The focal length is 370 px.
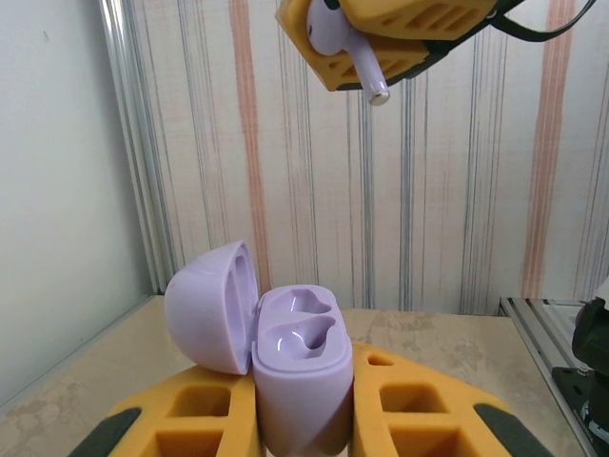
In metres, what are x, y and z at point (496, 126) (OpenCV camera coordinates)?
(0.334, -0.175, 0.634)

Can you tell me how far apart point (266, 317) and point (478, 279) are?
725 millimetres

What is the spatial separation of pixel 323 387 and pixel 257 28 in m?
0.736

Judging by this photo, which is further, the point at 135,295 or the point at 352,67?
the point at 135,295

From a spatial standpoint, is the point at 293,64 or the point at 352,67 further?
the point at 293,64

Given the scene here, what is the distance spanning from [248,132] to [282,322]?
27.58 inches

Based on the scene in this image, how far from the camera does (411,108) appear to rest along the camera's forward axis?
0.659 meters

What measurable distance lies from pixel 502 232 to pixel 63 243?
81.9 centimetres

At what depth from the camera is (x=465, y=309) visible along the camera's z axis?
73.6 cm

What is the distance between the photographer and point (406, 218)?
71.5 cm

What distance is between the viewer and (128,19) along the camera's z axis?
73.1cm

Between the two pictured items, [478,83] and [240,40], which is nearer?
[478,83]

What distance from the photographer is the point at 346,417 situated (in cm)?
7.3

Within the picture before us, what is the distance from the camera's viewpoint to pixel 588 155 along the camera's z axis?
613mm

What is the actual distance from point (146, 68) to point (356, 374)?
0.831 meters

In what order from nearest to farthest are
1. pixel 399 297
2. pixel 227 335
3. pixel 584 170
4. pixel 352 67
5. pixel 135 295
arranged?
1. pixel 227 335
2. pixel 352 67
3. pixel 584 170
4. pixel 399 297
5. pixel 135 295

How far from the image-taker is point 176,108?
0.762 m

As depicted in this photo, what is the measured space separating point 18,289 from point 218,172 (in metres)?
0.405

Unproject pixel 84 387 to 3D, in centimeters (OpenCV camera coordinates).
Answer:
(-31.9, 23.3, 54.3)

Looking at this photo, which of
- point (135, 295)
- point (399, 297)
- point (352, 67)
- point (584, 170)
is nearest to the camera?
point (352, 67)

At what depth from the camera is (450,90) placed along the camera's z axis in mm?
636

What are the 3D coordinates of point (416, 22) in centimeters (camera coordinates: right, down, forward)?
(3.2, -5.6, 10.1)

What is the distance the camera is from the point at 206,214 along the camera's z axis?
815mm
